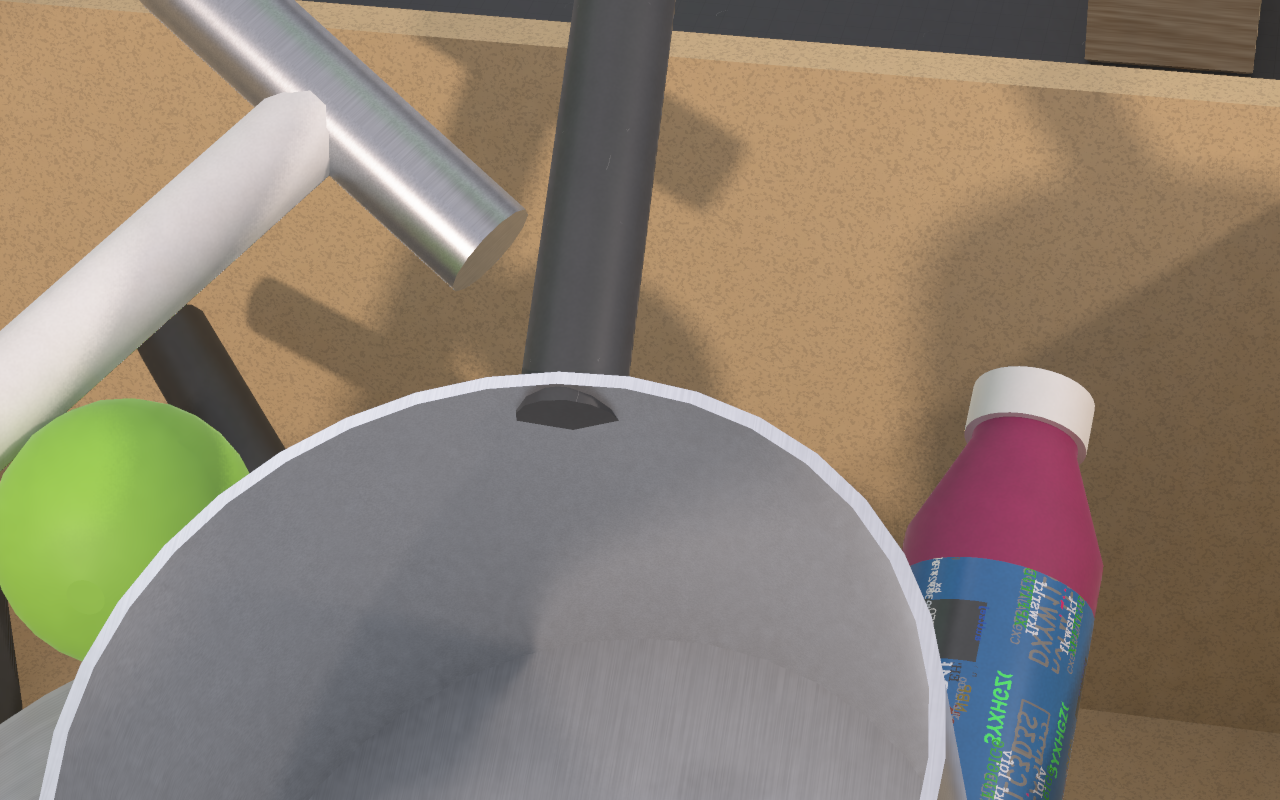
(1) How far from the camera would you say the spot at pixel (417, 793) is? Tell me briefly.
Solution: About 629 mm.
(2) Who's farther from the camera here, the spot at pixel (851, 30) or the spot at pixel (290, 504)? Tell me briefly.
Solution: That would be the spot at pixel (851, 30).
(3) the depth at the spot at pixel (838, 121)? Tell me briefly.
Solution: 780 mm or so.
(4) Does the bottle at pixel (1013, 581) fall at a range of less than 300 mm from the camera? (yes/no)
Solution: No.
